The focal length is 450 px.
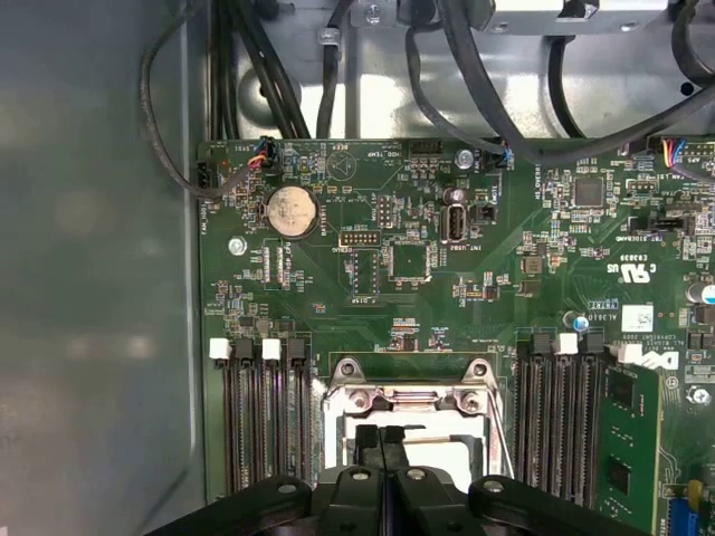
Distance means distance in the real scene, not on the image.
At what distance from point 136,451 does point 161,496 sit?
28 millimetres

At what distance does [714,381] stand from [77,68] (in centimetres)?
25.6

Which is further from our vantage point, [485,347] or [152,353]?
[485,347]

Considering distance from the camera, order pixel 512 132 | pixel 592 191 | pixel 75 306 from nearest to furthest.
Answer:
pixel 75 306, pixel 512 132, pixel 592 191

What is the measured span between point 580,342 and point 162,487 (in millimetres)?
168

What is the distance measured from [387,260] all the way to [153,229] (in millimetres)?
90

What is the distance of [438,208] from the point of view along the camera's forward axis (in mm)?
185

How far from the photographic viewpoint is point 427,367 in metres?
0.19

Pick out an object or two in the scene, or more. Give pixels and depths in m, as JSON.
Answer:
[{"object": "green board", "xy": [425, 268], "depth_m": 0.186}]

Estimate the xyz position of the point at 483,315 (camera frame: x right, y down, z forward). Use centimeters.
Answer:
(5.4, 1.8, 18.7)

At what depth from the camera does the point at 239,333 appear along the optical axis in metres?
0.19

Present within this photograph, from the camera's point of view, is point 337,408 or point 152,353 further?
point 337,408

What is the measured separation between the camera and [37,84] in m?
0.10

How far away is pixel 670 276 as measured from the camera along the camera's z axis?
0.18 metres

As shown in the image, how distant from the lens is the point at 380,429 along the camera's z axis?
15.5 centimetres

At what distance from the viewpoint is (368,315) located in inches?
7.39

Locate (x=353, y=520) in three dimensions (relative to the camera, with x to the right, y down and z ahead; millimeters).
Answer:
(0, 51, 91)

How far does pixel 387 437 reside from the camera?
14.8 cm
